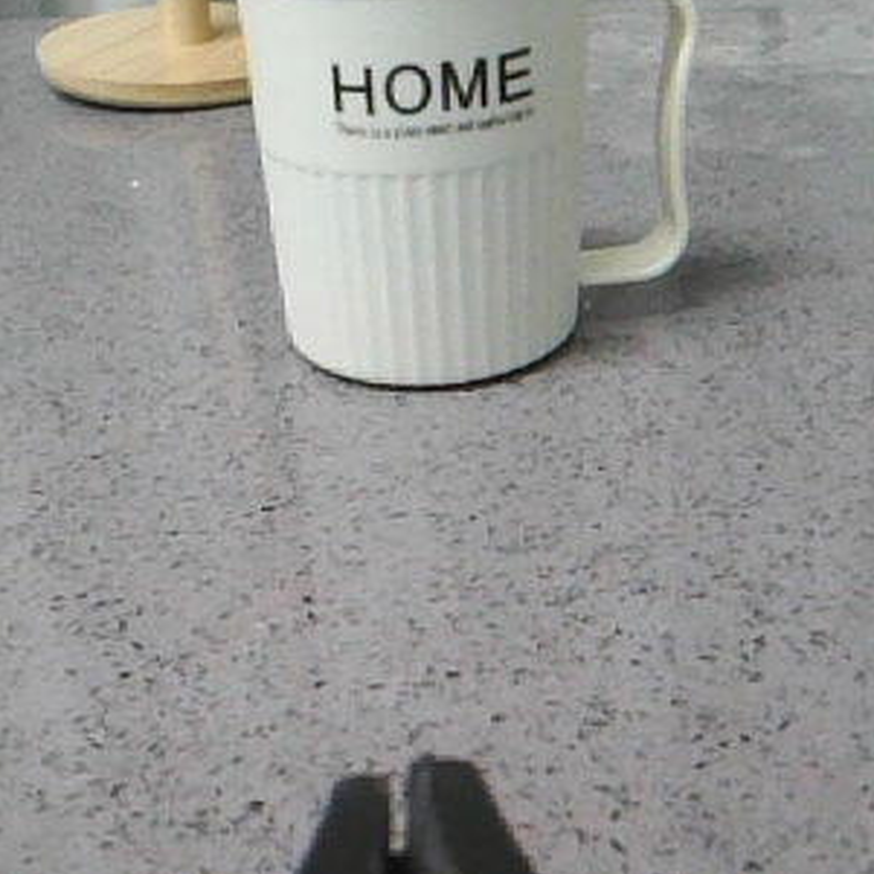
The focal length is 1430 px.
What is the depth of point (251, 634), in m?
0.265
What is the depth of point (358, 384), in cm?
35.2
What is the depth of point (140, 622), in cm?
27.0
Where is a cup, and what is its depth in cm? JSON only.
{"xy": [416, 42], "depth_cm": 29.9}
